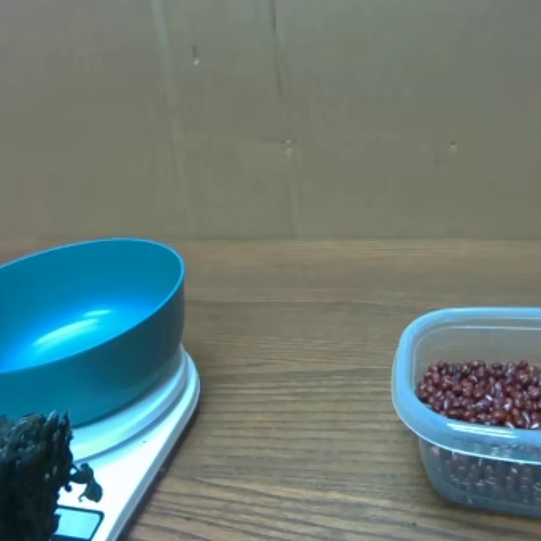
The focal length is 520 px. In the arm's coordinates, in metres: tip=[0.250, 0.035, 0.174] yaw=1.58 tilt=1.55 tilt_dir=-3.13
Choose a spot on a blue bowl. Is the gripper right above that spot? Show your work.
Blue bowl: at (53, 337)
Where the gripper would land: below the picture
Offset right in the picture ≈ -0.223 m
Offset up in the picture ≈ 0.256 m
Picture right, in the arm's axes = (cos(yaw), sin(yaw)) = (cos(1.58), sin(1.58)) = (-0.009, 1.000)
Picture up, in the arm's axes = (-sin(yaw), cos(yaw)) = (-1.000, -0.009)
Move = offset right × picture right + offset up × picture up = -0.223 × (-0.009, 1.000) + 0.256 × (-1.000, -0.009) = (-0.254, -0.225) m
New position = tip + move = (0.250, 0.035) + (-0.254, -0.225) = (-0.004, -0.190) m
Length of the move = √((-0.254)² + (-0.225)²) = 0.339 m
Lined up (within 0.02 m)? 0.339 ≥ 0.02, so no
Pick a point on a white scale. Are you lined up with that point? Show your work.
White scale: at (127, 443)
Where the gripper would land: below the picture
Offset right in the picture ≈ -0.135 m
Offset up in the picture ≈ 0.163 m
Picture right, in the arm's axes = (cos(yaw), sin(yaw)) = (cos(1.58), sin(1.58)) = (-0.009, 1.000)
Picture up, in the arm's axes = (-sin(yaw), cos(yaw)) = (-1.000, -0.009)
Move = offset right × picture right + offset up × picture up = -0.135 × (-0.009, 1.000) + 0.163 × (-1.000, -0.009) = (-0.162, -0.136) m
New position = tip + move = (0.250, 0.035) + (-0.162, -0.136) = (0.088, -0.101) m
Length of the move = √((-0.162)² + (-0.136)²) = 0.212 m
Lined up (within 0.02 m)? 0.212 ≥ 0.02, so no
